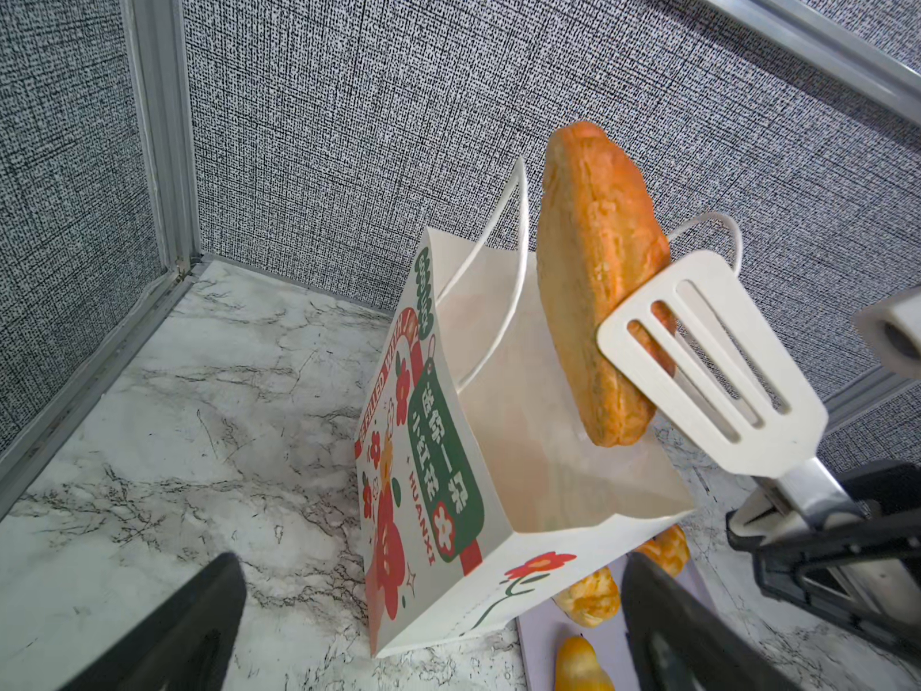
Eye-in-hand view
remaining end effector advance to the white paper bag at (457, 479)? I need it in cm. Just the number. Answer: 7.9
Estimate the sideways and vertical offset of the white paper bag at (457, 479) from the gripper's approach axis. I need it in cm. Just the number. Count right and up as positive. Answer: (1.6, -4.9)
